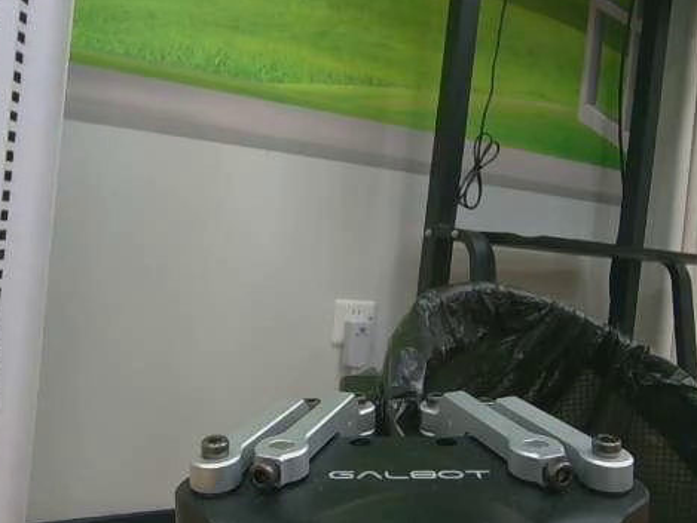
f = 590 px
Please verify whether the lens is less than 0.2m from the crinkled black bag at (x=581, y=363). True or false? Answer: false
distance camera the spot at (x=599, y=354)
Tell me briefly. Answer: Depth: 0.301m.
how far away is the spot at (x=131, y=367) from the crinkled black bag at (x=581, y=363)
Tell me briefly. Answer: I get 0.825m.
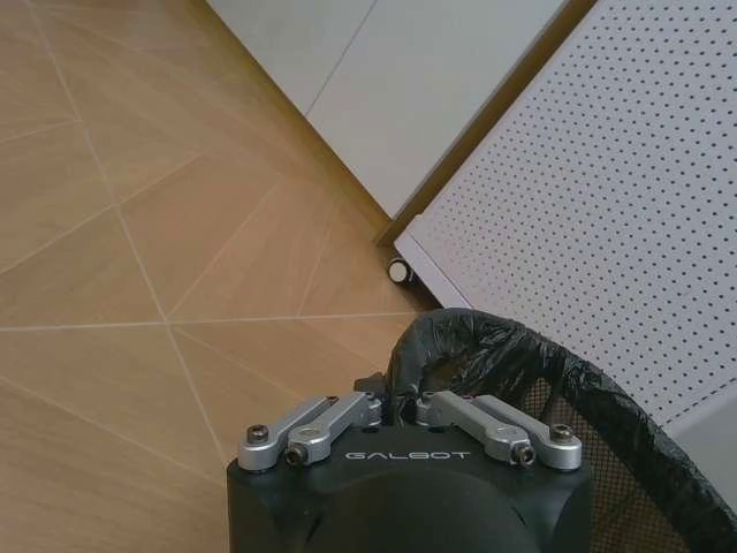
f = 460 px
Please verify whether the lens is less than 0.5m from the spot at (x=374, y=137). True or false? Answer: false
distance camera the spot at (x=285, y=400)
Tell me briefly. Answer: Depth: 0.532m.
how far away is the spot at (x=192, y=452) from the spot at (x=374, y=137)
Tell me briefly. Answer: I get 0.796m.
